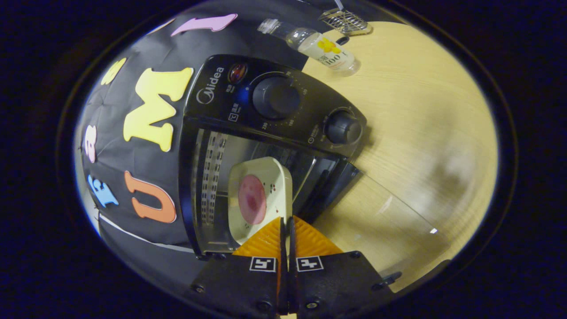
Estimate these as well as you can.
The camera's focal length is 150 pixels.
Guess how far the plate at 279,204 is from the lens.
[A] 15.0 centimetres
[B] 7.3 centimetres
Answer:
A
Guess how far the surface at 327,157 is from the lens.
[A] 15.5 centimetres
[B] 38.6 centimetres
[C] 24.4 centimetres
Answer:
A
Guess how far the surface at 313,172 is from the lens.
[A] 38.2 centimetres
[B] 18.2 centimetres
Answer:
B
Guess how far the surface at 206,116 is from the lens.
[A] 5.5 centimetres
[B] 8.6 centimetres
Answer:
B
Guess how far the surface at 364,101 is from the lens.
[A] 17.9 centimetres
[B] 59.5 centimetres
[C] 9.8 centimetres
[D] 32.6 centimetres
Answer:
A
